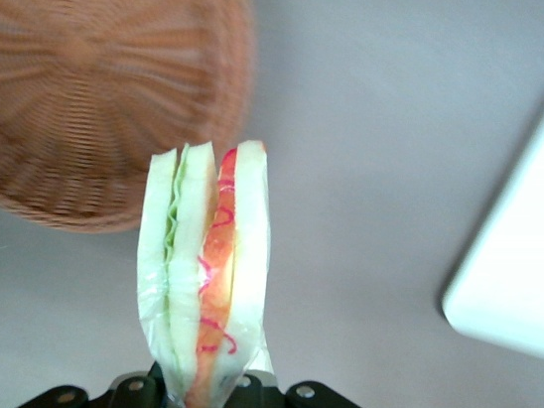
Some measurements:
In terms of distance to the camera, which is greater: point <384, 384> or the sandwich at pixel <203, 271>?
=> Point <384, 384>
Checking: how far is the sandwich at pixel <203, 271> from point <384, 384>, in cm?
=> About 41.2 centimetres
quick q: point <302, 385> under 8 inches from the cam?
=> Yes
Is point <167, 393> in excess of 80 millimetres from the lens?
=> Yes
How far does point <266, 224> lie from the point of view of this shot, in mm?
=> About 126 millimetres
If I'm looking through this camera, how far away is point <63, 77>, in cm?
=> About 32.8 centimetres
